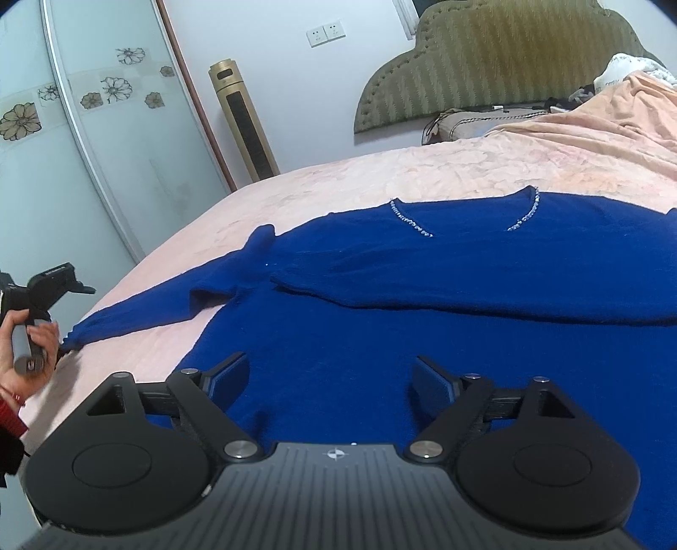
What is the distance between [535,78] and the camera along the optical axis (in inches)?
40.47

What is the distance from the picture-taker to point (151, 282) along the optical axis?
1.598 feet

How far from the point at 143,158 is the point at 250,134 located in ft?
1.569

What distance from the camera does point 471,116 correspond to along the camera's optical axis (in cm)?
100.8

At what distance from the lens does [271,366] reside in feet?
0.759

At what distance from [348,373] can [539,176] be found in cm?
37.7

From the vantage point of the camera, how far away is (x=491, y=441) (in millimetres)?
56

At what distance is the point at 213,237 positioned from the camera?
563 mm

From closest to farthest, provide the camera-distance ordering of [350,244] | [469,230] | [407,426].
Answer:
1. [407,426]
2. [469,230]
3. [350,244]

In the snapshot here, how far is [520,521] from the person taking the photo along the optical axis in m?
0.034

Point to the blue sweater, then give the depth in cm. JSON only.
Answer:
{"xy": [380, 274], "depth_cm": 28.5}

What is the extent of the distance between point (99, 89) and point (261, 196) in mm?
933

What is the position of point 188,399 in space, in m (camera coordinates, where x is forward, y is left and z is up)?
(0.074, 0.040, -0.031)

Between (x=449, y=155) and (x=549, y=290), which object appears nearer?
(x=549, y=290)

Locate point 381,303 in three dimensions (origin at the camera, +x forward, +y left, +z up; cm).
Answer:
(24.7, -3.6, -1.5)

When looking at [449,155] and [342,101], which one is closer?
[449,155]

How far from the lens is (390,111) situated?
1.289 meters

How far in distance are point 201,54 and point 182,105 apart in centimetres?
31.7

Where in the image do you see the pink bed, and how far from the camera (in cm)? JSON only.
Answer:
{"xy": [339, 182], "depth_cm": 59.7}
